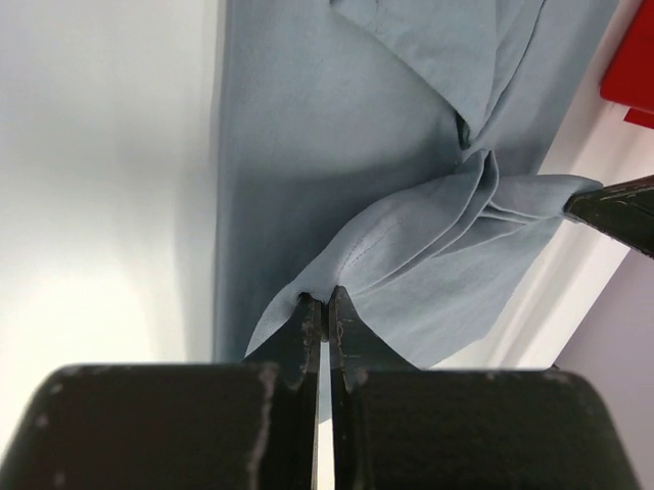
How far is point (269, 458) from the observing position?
3.7 centimetres

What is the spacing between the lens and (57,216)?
0.131 metres

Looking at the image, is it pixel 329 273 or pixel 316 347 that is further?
pixel 329 273

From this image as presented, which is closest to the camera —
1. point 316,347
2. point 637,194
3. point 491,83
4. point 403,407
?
point 403,407

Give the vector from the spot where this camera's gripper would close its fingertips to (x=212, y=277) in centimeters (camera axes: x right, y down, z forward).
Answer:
(-5.2, -0.4, 3.0)

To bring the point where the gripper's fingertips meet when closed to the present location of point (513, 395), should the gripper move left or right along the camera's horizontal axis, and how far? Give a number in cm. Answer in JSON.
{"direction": "right", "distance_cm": 1.7}

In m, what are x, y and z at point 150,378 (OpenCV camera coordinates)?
(-0.015, 0.011, 0.033)

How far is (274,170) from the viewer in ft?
0.537

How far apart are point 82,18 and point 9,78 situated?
1.01 inches

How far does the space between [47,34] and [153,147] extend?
0.136 ft

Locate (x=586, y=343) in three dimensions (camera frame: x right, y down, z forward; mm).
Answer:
(489, 183, 750)

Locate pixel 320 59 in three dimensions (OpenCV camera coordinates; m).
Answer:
(-0.004, -0.071, 0.149)

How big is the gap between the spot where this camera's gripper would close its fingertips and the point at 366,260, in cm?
2.9

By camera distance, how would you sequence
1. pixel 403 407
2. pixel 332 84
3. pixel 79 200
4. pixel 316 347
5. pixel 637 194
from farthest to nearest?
1. pixel 637 194
2. pixel 332 84
3. pixel 79 200
4. pixel 316 347
5. pixel 403 407

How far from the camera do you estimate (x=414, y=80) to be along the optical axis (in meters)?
0.185

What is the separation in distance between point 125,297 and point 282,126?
94 millimetres

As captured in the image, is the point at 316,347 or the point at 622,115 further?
the point at 622,115

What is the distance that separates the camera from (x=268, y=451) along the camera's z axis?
1.41 inches

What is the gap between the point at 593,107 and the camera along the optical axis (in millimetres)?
313

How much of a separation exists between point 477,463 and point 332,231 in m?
0.175

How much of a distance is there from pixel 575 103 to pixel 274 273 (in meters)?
0.263

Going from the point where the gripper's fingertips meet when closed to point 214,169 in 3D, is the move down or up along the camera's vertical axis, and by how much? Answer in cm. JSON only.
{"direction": "up", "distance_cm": 4.8}

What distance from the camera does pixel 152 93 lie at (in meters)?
0.130

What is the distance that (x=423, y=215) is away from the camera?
0.189 m

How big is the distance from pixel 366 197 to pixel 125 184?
0.370ft

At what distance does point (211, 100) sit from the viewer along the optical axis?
0.459 feet

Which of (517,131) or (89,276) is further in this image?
(517,131)
